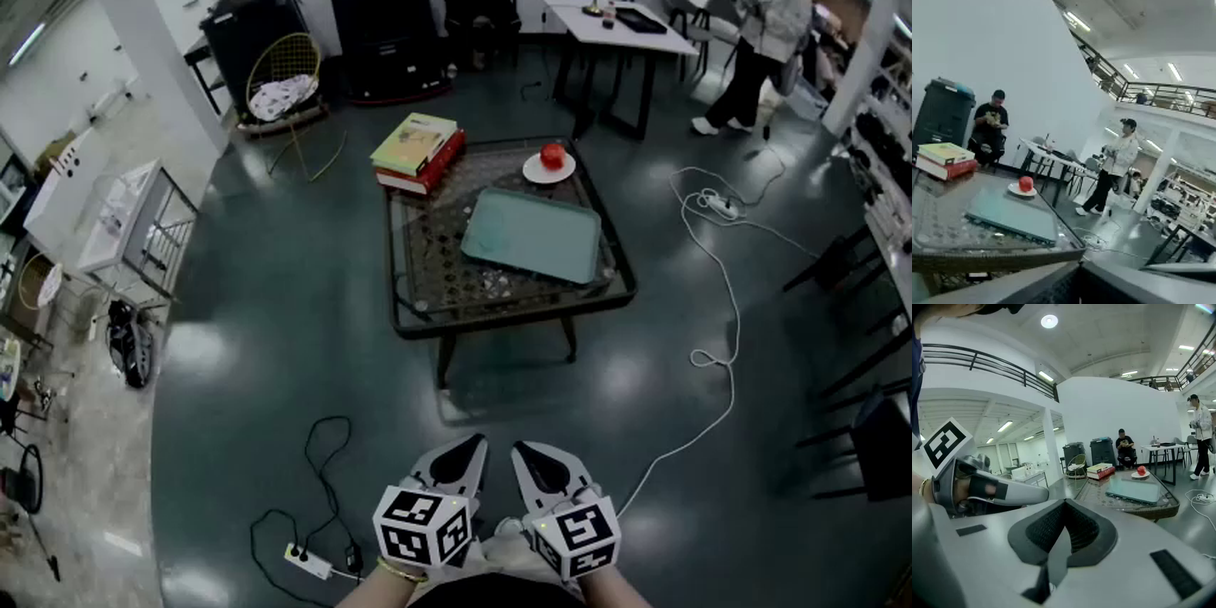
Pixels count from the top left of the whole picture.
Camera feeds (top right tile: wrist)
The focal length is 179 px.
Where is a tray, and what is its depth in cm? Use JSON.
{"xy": [1012, 218], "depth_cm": 63.5}
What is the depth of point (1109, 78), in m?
5.099
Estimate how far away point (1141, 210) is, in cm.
434.3
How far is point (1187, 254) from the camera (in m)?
2.318
